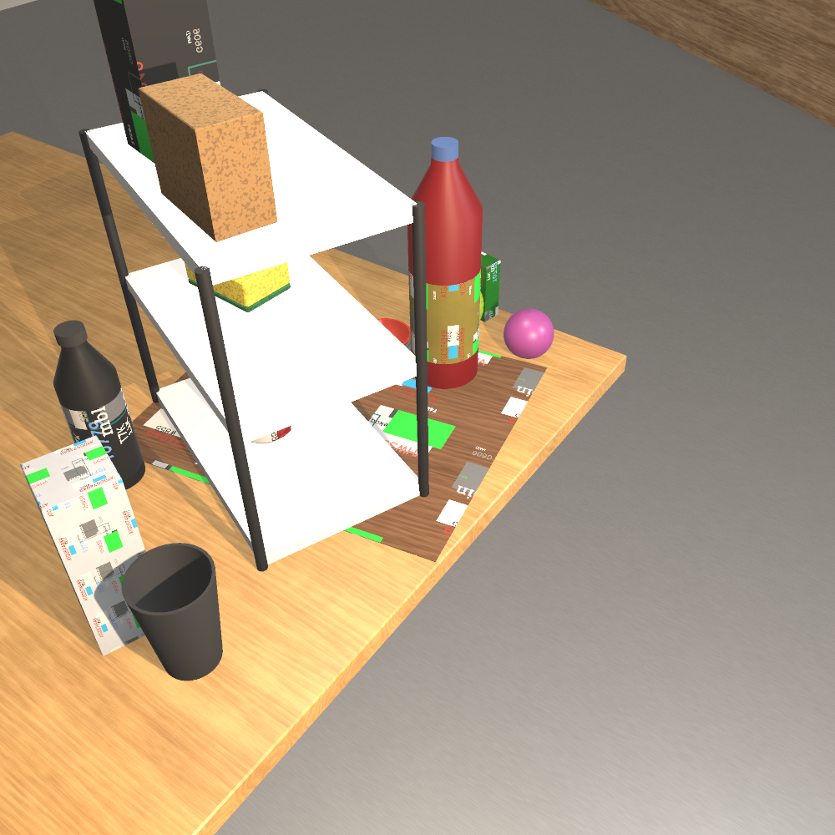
farther item, the bottle at pixel x=449, y=268 vs the box at pixel x=90, y=533: the bottle
farther target (the cup at pixel x=171, y=589, pixel x=69, y=63): pixel x=69, y=63
the bottle at pixel x=449, y=268–the cup at pixel x=171, y=589 distance: 47.1 cm
far object pixel x=91, y=185 vs pixel x=232, y=496: pixel x=91, y=185
